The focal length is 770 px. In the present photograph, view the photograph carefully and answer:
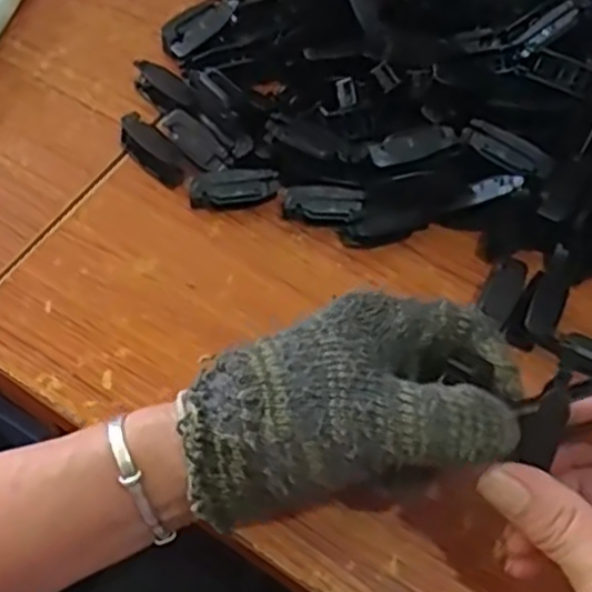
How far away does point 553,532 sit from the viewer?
0.896ft

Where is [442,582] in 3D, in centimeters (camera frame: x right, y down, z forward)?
(6.5, 12.7, 33.9)

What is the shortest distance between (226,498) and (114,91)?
11.22 inches

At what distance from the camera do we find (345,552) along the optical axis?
0.342m

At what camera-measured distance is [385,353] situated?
30.0 cm

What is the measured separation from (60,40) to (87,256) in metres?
0.168

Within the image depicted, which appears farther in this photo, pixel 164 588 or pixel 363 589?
pixel 164 588

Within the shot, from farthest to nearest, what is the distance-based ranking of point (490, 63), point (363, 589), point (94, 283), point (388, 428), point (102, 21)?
point (102, 21), point (490, 63), point (94, 283), point (363, 589), point (388, 428)

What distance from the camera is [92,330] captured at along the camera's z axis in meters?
0.387

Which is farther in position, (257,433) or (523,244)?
(523,244)

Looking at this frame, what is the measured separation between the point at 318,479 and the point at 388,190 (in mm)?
191

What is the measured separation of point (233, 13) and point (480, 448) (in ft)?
1.049

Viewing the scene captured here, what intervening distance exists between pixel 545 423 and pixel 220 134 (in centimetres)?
24.4

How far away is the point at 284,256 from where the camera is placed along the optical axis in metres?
0.418

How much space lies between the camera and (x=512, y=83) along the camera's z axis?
0.437 meters

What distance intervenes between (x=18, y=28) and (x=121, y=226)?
0.170 metres

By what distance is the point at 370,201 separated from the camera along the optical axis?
1.387 ft

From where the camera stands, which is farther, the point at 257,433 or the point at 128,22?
the point at 128,22

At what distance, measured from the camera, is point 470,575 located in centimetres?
34.1

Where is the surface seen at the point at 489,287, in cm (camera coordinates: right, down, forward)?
(9.9, -0.4, 40.3)

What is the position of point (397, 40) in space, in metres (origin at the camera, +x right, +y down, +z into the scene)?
(0.056, -0.143, 0.439)

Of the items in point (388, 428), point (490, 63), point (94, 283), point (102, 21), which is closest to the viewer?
point (388, 428)

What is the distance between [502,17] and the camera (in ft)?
1.578
